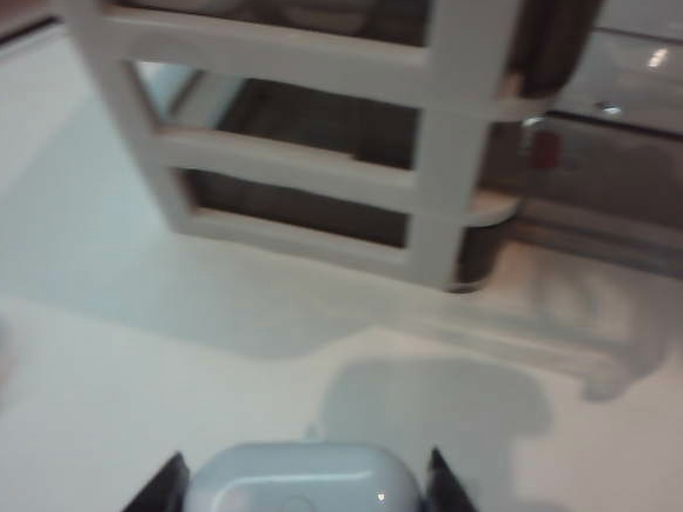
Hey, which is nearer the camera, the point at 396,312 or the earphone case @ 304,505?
The earphone case @ 304,505, by the look of it.
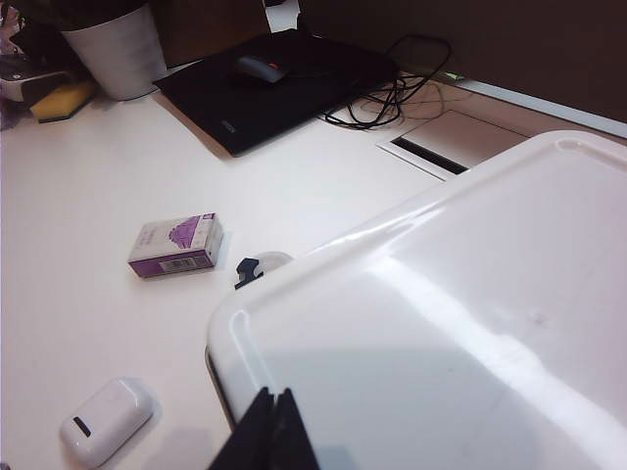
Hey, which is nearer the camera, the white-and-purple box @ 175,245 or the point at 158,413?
The point at 158,413, by the look of it.
